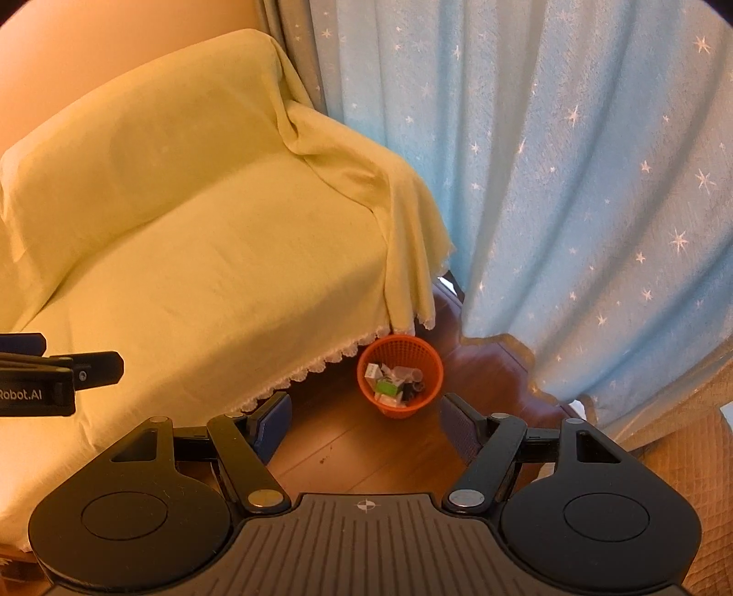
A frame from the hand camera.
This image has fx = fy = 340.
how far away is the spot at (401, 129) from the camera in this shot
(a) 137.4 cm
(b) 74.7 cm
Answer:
(b)
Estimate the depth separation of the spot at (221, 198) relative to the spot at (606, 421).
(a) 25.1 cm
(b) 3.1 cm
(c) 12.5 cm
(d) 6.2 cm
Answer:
(c)
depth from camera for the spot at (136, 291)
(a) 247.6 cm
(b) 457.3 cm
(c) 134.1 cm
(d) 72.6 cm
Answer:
(d)
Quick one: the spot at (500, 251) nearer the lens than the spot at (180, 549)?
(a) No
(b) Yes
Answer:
(a)
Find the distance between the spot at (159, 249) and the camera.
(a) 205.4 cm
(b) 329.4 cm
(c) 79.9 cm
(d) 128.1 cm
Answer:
(c)
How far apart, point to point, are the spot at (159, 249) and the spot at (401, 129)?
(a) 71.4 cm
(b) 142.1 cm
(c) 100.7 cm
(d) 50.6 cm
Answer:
(a)
